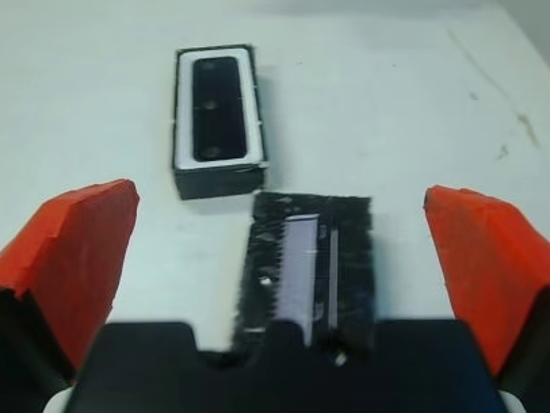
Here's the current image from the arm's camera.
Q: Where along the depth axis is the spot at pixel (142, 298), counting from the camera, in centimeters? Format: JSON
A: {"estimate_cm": 18.7}
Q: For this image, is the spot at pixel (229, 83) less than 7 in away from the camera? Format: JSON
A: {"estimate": false}
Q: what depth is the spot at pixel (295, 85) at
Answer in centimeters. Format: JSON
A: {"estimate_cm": 27.6}
